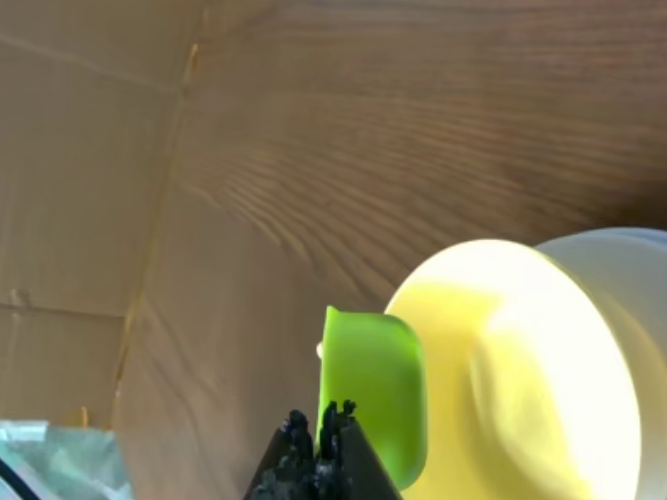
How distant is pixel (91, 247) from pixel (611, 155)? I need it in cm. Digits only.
78.2
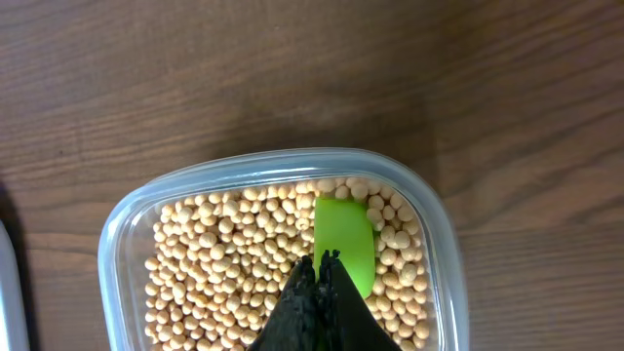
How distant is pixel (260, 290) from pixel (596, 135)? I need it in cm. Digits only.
19.0
